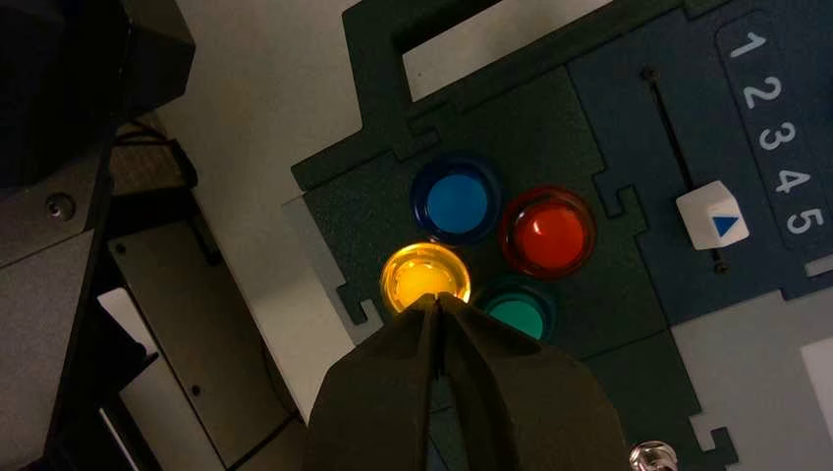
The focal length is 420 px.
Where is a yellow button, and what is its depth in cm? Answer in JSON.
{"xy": [423, 270], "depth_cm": 14.8}
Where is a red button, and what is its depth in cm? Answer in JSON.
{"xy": [547, 228], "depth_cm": 13.7}
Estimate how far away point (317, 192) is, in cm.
15.1
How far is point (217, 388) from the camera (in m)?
0.398
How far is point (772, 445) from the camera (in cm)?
15.3
